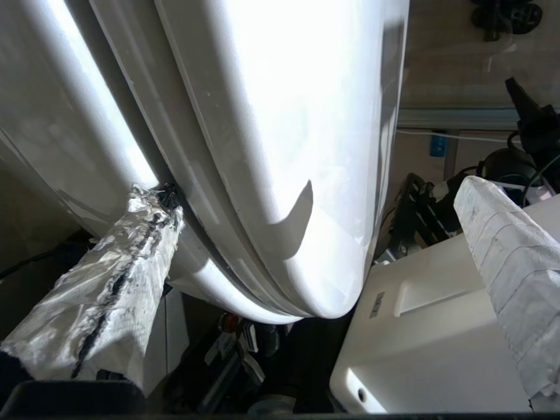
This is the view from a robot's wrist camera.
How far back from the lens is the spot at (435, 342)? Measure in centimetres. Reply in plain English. From the look of it, the spot at (435, 342) is 31.1 cm from the camera.
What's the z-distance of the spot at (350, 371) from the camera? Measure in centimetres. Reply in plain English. The camera sees the spot at (350, 371) at a depth of 34.8 cm.
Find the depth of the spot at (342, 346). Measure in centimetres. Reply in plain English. The scene depth at the spot at (342, 346) is 40.3 cm.
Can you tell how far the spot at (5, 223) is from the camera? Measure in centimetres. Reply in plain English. From where the picture was taken, the spot at (5, 223) is about 47.7 cm away.
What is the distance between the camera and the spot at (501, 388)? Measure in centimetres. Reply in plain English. The estimated depth of the spot at (501, 388) from the camera is 30.4 cm.
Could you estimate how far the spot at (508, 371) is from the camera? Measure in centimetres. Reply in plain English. The distance between the camera and the spot at (508, 371) comes out to 29.5 cm.
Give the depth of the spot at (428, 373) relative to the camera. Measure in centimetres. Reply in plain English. The distance between the camera and the spot at (428, 373) comes out to 32.2 cm.
